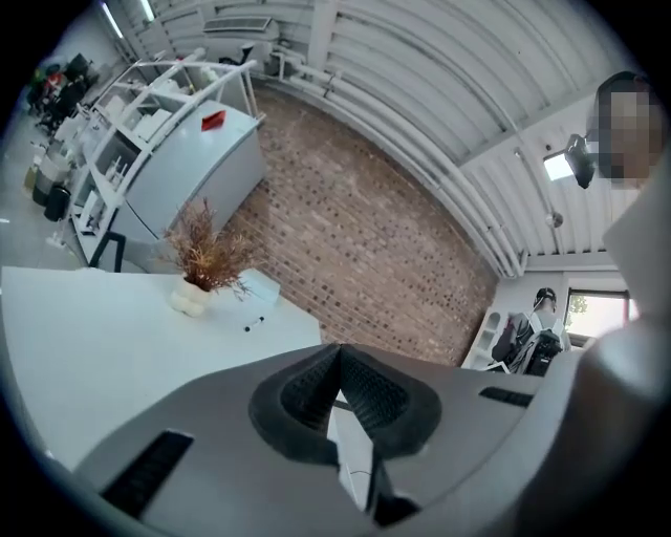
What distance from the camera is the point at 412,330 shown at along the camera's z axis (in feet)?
5.118

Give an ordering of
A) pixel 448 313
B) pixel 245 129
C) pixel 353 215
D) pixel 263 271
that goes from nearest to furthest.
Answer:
pixel 245 129 → pixel 263 271 → pixel 353 215 → pixel 448 313

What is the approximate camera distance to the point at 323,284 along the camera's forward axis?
1.367 meters

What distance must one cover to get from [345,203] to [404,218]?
0.641 meters

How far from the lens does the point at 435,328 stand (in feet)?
5.368

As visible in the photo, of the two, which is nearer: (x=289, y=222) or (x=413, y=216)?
(x=289, y=222)

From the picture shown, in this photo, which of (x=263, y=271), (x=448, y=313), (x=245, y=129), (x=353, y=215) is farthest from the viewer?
(x=448, y=313)

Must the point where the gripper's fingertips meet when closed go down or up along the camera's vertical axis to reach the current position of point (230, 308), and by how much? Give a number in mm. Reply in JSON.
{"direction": "down", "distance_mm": 100}

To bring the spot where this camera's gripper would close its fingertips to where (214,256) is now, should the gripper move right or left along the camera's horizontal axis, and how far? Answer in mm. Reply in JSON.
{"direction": "left", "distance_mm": 268}

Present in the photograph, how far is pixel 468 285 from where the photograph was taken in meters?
1.779

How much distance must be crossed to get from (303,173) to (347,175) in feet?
1.392

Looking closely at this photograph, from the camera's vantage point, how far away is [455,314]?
1716 millimetres

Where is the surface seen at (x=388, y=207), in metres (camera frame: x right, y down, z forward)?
(0.497, -0.592, 1.526)

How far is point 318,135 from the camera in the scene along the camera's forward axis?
4.525ft

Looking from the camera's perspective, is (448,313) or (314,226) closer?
(314,226)

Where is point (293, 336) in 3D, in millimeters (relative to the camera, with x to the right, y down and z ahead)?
(-200, 306, 639)

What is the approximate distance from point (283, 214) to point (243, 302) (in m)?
0.921

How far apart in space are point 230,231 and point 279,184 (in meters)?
0.601

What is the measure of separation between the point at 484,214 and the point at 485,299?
1.326 metres

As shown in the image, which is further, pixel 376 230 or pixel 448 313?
pixel 448 313

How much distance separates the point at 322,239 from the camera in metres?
1.374

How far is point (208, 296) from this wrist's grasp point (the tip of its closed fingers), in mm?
396

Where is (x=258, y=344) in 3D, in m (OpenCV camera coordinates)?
(-0.243, 0.238, 0.419)

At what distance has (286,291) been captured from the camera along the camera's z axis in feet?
4.251

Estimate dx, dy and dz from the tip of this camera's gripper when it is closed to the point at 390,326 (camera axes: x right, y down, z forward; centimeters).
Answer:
(50.5, 56.5, 139.2)

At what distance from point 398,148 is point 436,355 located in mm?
2426

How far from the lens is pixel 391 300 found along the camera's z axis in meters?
1.508
